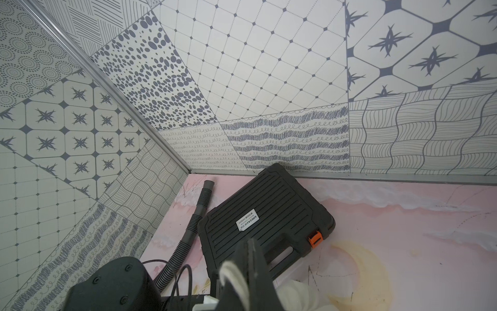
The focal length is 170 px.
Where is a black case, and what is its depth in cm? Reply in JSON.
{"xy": [292, 215], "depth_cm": 49.5}
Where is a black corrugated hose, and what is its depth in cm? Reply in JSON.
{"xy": [163, 279], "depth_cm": 57.7}
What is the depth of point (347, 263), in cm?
44.0
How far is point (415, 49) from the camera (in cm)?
32.2
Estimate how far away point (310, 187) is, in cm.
61.6
